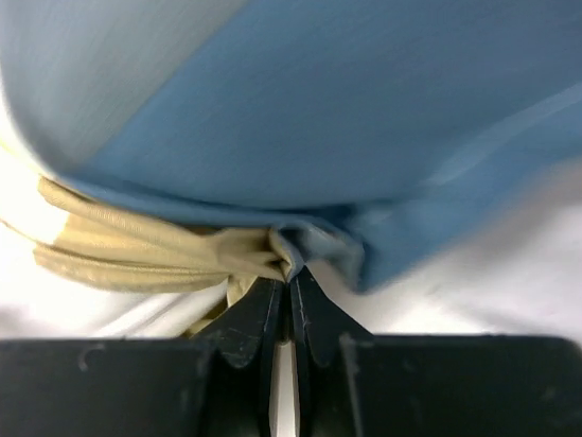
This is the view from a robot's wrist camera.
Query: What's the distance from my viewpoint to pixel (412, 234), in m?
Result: Close to 0.160 metres.
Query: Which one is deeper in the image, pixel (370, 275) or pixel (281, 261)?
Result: My answer is pixel (370, 275).
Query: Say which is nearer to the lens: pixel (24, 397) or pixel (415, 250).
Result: It looks like pixel (24, 397) is nearer.
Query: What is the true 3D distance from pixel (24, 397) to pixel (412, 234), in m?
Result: I get 0.145 metres.
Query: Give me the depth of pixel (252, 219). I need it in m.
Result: I'd estimate 0.136 metres.
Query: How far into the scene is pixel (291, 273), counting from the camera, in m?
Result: Somewhere near 0.124 metres.
